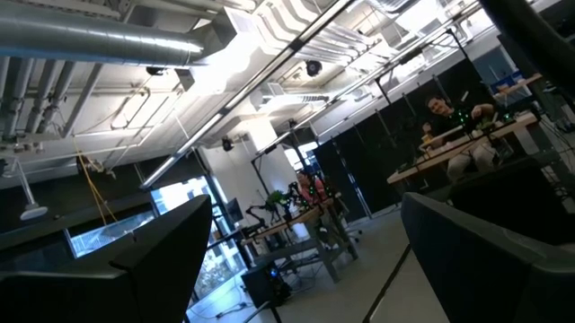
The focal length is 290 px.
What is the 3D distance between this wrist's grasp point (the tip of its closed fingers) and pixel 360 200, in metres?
3.692

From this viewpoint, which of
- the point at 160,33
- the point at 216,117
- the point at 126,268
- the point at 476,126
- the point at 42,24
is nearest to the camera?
the point at 126,268

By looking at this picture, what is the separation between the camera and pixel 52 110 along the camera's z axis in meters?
2.690

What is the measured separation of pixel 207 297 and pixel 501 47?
414.9 centimetres

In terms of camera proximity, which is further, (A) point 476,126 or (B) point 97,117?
(B) point 97,117

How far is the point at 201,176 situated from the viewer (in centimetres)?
465.4

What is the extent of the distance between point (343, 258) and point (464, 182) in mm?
1567

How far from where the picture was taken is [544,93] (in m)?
2.388

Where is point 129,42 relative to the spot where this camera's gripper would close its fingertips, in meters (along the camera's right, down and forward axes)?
(-1.073, -0.826, 1.840)

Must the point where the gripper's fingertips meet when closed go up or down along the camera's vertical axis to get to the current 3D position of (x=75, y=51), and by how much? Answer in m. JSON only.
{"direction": "up", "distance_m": 0.687}

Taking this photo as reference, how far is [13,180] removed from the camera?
339.7 centimetres

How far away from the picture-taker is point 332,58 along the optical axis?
3.523 metres

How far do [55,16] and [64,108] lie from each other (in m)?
1.744

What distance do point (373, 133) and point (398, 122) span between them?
0.339m

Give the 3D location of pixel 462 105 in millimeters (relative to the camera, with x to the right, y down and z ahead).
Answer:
(1648, -538, 2732)

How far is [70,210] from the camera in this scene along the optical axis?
368.0 centimetres

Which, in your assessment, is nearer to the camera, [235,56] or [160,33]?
[160,33]

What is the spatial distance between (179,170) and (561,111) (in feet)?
15.033

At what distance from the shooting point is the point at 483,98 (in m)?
2.707

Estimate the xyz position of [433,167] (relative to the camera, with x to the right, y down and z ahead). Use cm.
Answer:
(137.0, 4.6, 272.8)

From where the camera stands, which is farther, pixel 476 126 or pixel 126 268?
pixel 476 126

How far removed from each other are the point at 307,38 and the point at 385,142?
1.409 meters

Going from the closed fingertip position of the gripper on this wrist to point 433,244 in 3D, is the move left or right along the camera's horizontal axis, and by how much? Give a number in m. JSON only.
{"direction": "right", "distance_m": 0.032}

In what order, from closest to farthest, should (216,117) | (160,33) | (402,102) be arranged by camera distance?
(160,33)
(402,102)
(216,117)

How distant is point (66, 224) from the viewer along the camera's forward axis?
358.1 centimetres

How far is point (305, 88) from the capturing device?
14.016 feet

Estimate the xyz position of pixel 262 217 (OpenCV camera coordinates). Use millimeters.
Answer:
(-299, 668, 3535)
